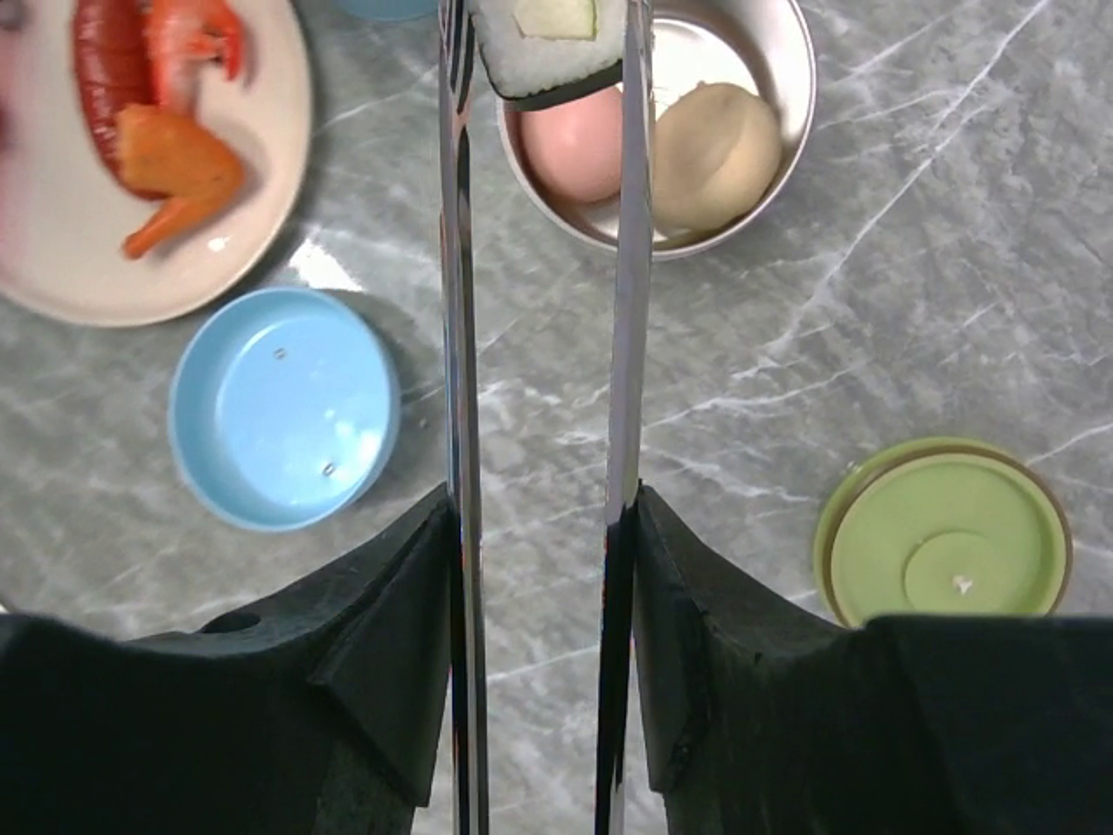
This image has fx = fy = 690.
The physical width of the small blue dish at 284,390 comes out to 4.3 in.
Measured from the camera, the closer of the steel bowl and the small blue dish at 284,390 is the steel bowl.
The depth of the plate at 66,216 is 13.1 in.
